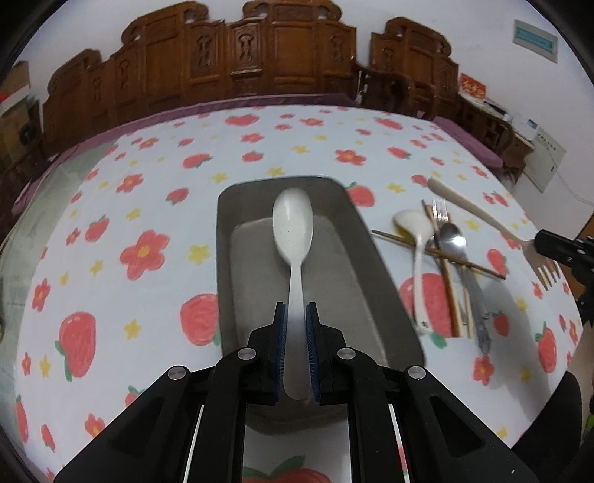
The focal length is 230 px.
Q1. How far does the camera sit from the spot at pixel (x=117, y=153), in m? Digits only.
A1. 0.388

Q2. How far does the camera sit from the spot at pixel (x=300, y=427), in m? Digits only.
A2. 0.132

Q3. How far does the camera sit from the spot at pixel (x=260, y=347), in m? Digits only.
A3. 0.084

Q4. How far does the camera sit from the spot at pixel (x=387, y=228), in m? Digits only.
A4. 0.261

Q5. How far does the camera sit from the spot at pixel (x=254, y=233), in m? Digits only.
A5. 0.241

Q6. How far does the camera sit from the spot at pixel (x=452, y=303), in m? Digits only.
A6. 0.195

